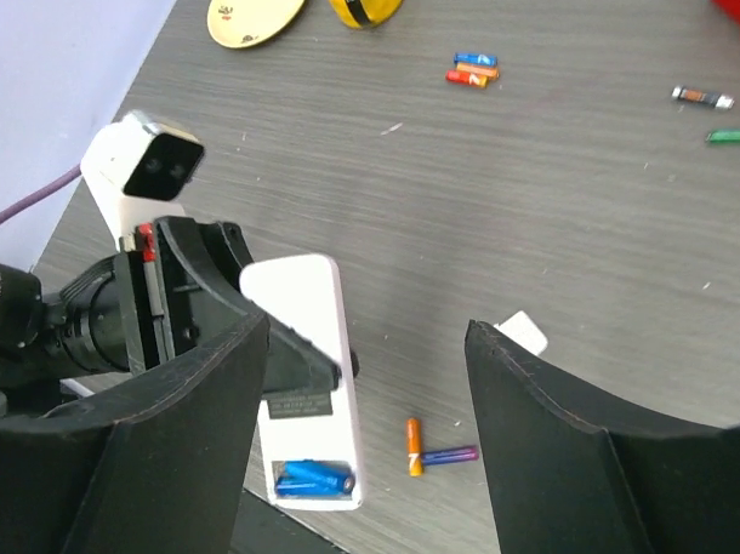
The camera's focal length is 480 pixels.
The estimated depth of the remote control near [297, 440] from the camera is 25 centimeters.
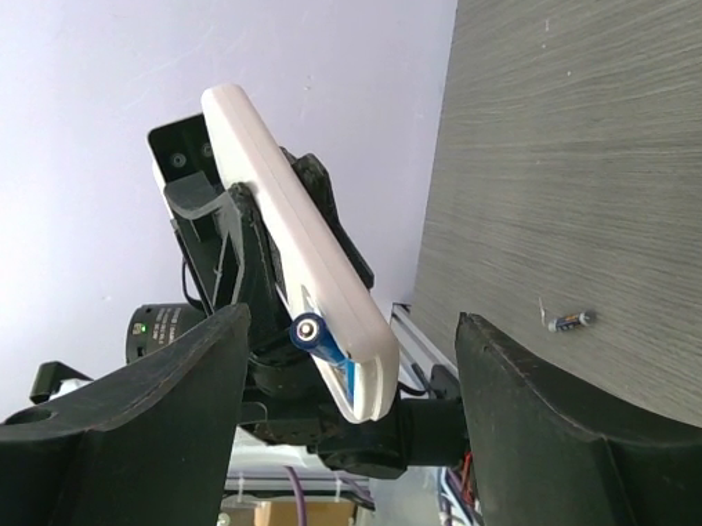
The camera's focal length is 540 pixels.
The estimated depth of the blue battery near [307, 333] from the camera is 15 centimeters.
